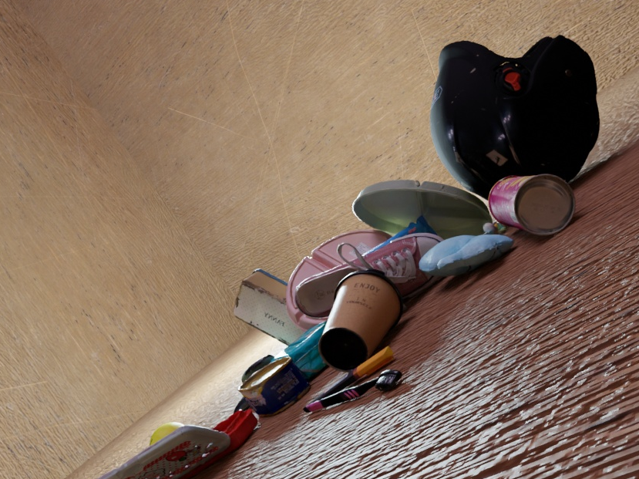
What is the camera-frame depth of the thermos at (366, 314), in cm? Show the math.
Edge pixels: (379, 270), (344, 371)
True size across the view: about 13.2 cm
Apparent size = sqrt((379 - 344)^2 + (371 - 270)^2) = 107 px
Focal length: about 710 px
Depth = focal length * true size / apparent size = 710 * 13.2 / 107 = 87.6 cm
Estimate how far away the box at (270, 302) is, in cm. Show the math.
Edge pixels: (238, 292), (306, 329)
True size across the view: about 13.9 cm
Apparent size = sqrt((306 - 238)^2 + (329 - 292)^2) = 77 px
Depth = focal length * true size / apparent size = 710 * 13.9 / 77 = 128.2 cm
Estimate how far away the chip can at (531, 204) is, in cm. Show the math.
Edge pixels: (487, 203), (575, 203)
True size across the view: about 11.0 cm
Apparent size = 575 - 487 = 88 px
Depth = focal length * true size / apparent size = 710 * 11.0 / 88 = 88.8 cm
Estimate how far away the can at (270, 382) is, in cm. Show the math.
Edge pixels: (249, 405), (301, 371)
True size across the view: about 8.5 cm
Apparent size = sqrt((301 - 249)^2 + (405 - 371)^2) = 62 px
Depth = focal length * true size / apparent size = 710 * 8.5 / 62 = 97.3 cm
